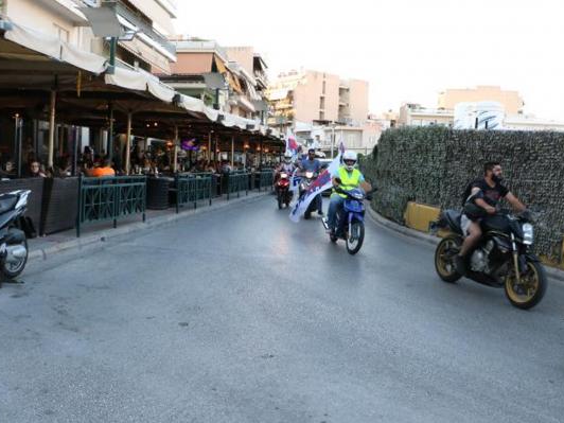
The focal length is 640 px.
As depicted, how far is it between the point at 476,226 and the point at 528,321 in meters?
1.44

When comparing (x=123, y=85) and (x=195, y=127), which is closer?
(x=123, y=85)

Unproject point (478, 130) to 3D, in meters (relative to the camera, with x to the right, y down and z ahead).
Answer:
(3.85, -1.58, 12.51)

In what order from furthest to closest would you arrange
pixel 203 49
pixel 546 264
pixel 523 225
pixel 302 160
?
1. pixel 203 49
2. pixel 302 160
3. pixel 546 264
4. pixel 523 225

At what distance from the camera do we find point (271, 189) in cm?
3256

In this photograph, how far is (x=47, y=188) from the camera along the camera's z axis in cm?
1015

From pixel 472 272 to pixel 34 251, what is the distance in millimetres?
5845

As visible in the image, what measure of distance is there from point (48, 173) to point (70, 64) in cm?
379

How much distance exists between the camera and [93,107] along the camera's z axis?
680 inches

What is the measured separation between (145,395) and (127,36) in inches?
672

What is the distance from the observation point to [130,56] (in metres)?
40.0

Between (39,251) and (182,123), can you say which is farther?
(182,123)

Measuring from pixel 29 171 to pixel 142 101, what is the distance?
3.69 meters

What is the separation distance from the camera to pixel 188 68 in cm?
6174

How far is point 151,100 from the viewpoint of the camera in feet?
49.9

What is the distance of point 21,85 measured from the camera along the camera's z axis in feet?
45.8

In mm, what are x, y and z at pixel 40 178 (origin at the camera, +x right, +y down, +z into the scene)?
(-3636, -496, 9832)

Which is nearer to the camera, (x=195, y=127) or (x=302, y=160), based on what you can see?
(x=302, y=160)

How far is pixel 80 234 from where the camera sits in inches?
427

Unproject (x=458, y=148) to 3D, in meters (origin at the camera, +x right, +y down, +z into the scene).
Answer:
(3.61, -1.28, 13.08)

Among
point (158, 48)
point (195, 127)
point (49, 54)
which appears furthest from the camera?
point (158, 48)

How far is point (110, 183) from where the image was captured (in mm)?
12023

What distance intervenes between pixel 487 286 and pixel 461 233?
0.87 m
